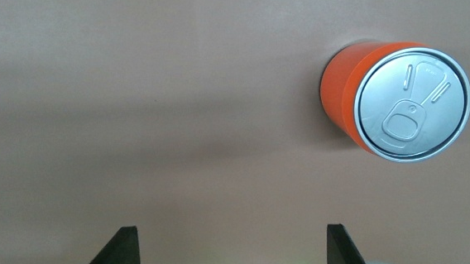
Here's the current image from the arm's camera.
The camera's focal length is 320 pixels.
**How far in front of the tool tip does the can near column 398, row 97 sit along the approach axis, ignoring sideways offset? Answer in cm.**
Approx. 29.2cm.

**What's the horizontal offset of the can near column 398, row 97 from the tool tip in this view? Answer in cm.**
21.7cm right.

